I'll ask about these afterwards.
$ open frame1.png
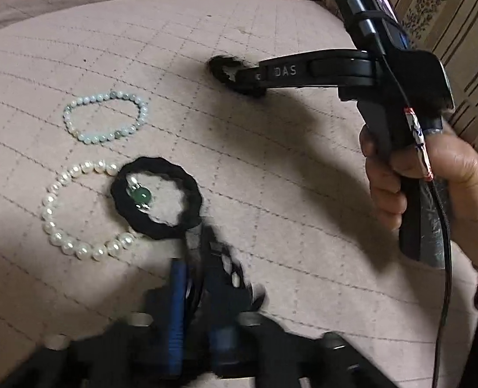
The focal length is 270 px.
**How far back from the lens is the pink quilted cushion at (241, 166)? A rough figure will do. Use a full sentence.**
The pink quilted cushion at (241, 166) lies at roughly 0.19 m from the camera.

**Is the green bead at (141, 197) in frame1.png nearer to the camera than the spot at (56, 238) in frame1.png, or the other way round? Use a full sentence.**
Of the spot at (56, 238) in frame1.png and the green bead at (141, 197) in frame1.png, the one in front from the camera's view is the spot at (56, 238) in frame1.png.

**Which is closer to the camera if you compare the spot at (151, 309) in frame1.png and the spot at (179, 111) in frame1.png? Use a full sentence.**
Of the spot at (151, 309) in frame1.png and the spot at (179, 111) in frame1.png, the lower depth value goes to the spot at (151, 309) in frame1.png.

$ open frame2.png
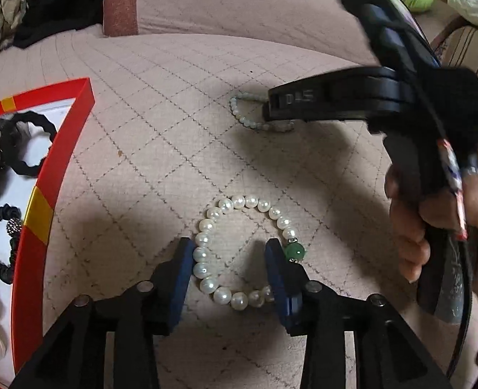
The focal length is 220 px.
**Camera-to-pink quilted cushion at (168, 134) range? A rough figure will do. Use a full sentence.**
The pink quilted cushion at (168, 134) is at a depth of 0.16 m.

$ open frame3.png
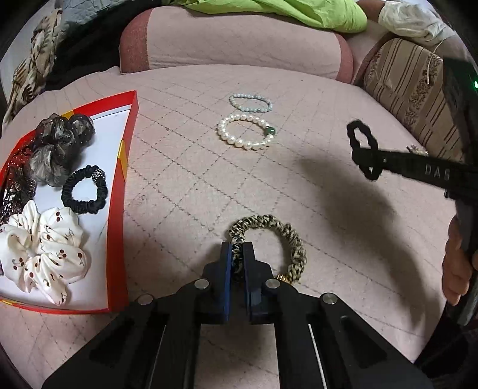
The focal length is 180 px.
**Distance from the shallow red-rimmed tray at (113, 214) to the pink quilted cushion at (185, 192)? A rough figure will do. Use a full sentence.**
The pink quilted cushion at (185, 192) and the shallow red-rimmed tray at (113, 214) sit about 0.06 m from each other.

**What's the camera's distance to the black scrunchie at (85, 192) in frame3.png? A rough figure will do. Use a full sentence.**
The camera depth at the black scrunchie at (85, 192) in frame3.png is 0.13 m.

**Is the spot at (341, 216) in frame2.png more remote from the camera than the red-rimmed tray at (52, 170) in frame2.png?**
Yes.

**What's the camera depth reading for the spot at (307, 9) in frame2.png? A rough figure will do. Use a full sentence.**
Looking through the camera, the spot at (307, 9) in frame2.png is about 0.32 m away.

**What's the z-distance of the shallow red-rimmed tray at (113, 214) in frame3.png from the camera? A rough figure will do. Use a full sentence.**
Looking through the camera, the shallow red-rimmed tray at (113, 214) in frame3.png is about 0.11 m away.

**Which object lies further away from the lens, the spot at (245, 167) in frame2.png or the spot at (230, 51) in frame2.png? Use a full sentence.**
Seen from the camera, of the spot at (245, 167) in frame2.png and the spot at (230, 51) in frame2.png the further one is the spot at (230, 51) in frame2.png.

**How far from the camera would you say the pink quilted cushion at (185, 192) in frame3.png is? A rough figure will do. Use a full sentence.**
Looking through the camera, the pink quilted cushion at (185, 192) in frame3.png is about 0.15 m away.

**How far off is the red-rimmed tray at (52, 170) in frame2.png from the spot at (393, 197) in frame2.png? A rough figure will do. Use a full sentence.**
As the crow flies, the spot at (393, 197) in frame2.png to the red-rimmed tray at (52, 170) in frame2.png is 0.21 m.

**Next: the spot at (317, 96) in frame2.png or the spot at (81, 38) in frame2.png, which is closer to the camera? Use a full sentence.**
Looking at the spot at (317, 96) in frame2.png and the spot at (81, 38) in frame2.png, what sits nearer the lens is the spot at (317, 96) in frame2.png.

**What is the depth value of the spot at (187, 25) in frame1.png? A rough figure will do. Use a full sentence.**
The depth of the spot at (187, 25) in frame1.png is 0.28 m.

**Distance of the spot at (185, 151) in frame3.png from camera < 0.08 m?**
No.

